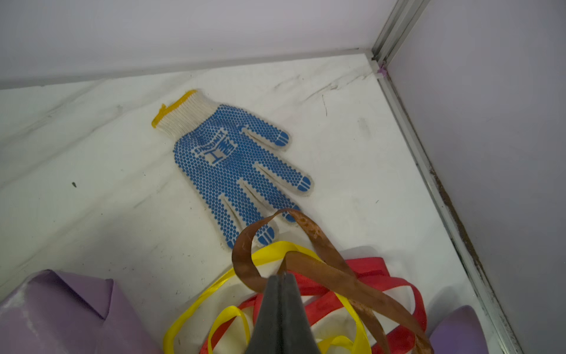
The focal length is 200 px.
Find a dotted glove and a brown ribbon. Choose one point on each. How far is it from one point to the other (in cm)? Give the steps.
Dotted glove: at (227, 144), depth ≈ 26.2 cm
Brown ribbon: at (333, 274), depth ≈ 20.7 cm
Difference in the image plane ≈ 18.4 cm
Depth difference = 26.2 - 20.7 = 5.5 cm
Total distance = √(difference in the image plane² + depth difference²) = √(18.4² + 5.5²) = 19.2 cm
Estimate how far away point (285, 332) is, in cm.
6.4
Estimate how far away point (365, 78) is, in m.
0.33
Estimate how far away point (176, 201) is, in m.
0.24
